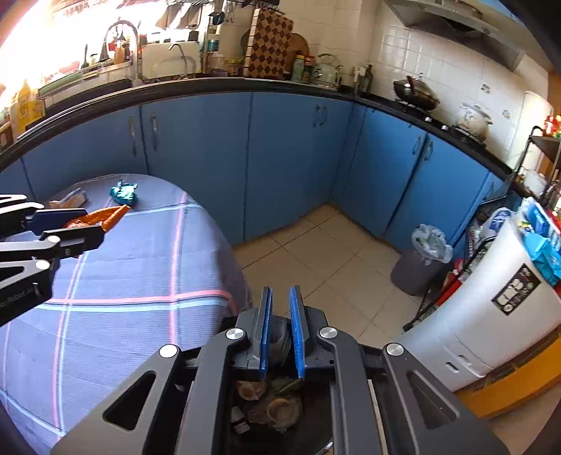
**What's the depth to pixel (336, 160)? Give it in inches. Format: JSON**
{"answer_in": 48.9}

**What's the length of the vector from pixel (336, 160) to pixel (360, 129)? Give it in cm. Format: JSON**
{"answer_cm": 25.4}

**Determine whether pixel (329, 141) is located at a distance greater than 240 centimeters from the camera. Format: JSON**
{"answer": false}

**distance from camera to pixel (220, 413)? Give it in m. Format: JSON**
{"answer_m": 0.040}

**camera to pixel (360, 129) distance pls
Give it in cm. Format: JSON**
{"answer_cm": 107.0}

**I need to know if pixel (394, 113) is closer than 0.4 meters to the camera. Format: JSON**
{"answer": false}

